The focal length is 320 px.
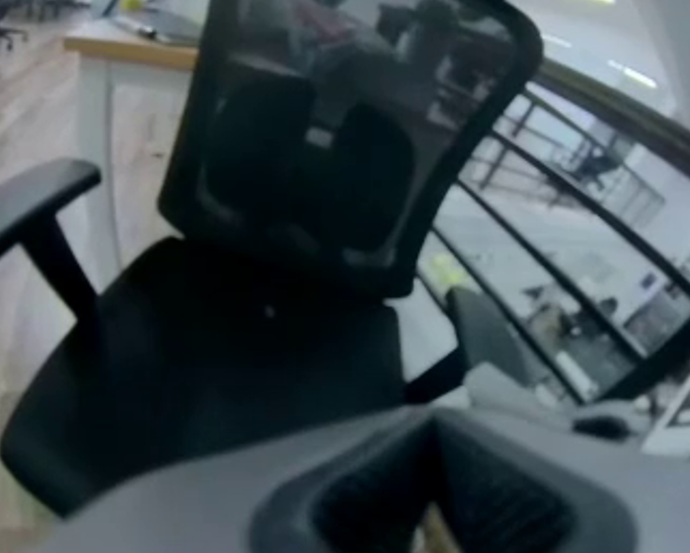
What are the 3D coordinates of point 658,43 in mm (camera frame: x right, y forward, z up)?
(2733, 1581, 2146)

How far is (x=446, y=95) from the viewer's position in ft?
1.388

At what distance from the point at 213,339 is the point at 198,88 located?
1.197 feet

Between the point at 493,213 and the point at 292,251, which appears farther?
the point at 493,213

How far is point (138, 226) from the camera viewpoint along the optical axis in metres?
1.172

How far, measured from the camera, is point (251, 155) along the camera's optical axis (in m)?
0.483

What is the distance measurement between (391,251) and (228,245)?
289 millimetres

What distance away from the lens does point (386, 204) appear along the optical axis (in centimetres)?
50.7

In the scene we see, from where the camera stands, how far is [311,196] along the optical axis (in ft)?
1.680

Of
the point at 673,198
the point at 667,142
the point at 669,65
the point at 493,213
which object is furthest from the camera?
the point at 673,198

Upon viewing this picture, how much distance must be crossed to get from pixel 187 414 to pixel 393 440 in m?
0.376

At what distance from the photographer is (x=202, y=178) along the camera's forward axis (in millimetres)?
503

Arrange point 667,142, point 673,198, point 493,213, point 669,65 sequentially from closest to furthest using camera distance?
point 667,142 → point 493,213 → point 669,65 → point 673,198

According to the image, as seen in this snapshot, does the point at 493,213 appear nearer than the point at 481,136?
No

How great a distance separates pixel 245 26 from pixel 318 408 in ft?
1.810

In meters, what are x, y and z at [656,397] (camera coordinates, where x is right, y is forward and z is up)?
(0.214, 0.155, -0.094)

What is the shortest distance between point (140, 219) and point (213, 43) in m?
0.994

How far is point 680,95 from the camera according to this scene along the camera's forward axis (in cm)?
209.3

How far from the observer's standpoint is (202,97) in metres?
0.442

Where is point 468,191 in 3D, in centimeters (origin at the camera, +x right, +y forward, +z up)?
(34.5, 84.6, 24.2)

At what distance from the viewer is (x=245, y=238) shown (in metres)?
0.568

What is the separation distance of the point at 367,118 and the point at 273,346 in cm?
36.8
